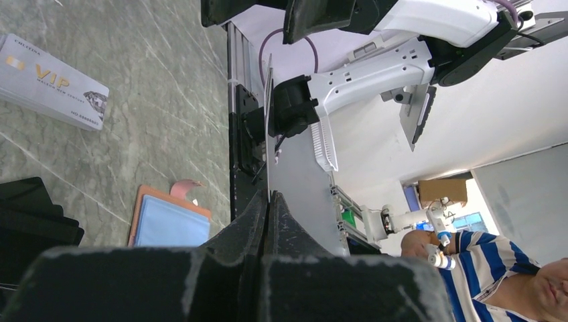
> Say the depth of the point at (x=560, y=154). Give it in meters.
2.16
> How far away from the viewer does the point at (x=520, y=224) sit, in meters?
2.16
> Depth reading at the point at (x=545, y=123), in meters?
1.79
> How far do you reckon the point at (x=485, y=186) is from the point at (x=545, y=123), in meters?
0.69
> which is deeper the point at (x=69, y=188) or the point at (x=550, y=179)
point at (x=550, y=179)
> What's the distance to the point at (x=485, y=186) from the camera position, in meters?
2.32
